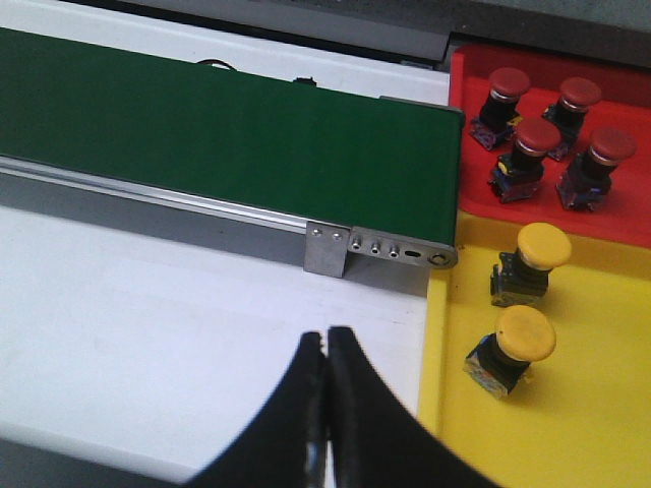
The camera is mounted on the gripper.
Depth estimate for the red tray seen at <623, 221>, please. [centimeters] 47.6 cm.
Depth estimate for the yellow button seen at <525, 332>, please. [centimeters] 32.1 cm.
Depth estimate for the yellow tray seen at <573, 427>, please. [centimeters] 36.3 cm.
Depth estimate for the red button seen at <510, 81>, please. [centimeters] 46.8 cm.
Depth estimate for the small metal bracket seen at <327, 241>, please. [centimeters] 38.5 cm.
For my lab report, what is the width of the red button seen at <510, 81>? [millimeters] 36 mm.
